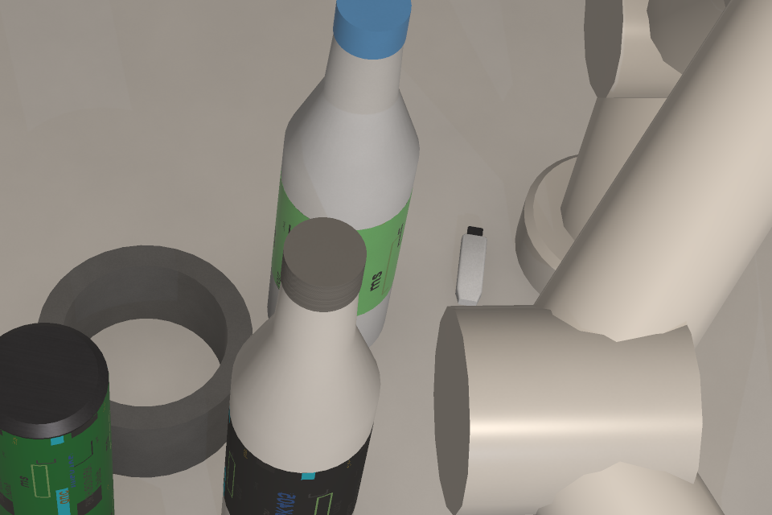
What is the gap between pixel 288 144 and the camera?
768 mm

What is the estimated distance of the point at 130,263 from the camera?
836 mm

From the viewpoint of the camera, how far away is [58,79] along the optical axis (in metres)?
0.953

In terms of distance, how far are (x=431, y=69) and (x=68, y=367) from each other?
1.157ft

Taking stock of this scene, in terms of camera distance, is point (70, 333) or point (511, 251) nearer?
point (70, 333)

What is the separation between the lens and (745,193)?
551mm

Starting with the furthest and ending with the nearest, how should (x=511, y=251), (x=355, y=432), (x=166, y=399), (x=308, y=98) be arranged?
(x=511, y=251) → (x=166, y=399) → (x=308, y=98) → (x=355, y=432)

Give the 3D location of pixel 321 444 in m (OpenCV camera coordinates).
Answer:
(-0.025, 0.073, 0.693)

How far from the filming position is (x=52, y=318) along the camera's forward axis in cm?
81.5

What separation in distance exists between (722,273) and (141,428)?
0.327 metres

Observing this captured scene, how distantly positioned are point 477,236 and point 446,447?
1.175 ft

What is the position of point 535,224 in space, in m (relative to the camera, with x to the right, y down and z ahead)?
(0.075, -0.016, 0.891)

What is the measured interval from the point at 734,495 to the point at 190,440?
0.265m

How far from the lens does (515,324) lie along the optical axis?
21.42 inches

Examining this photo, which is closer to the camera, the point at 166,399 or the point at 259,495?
the point at 259,495

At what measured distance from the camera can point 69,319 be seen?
0.826m

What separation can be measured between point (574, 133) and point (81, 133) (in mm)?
268

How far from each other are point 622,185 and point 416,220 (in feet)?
1.213

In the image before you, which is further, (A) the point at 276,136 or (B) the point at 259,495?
(A) the point at 276,136

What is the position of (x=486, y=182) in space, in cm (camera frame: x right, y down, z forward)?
(5.4, -4.0, 94.6)

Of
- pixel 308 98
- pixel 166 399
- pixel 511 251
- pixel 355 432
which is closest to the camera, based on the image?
pixel 355 432

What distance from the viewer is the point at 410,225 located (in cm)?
92.5

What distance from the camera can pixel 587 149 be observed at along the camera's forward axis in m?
0.843
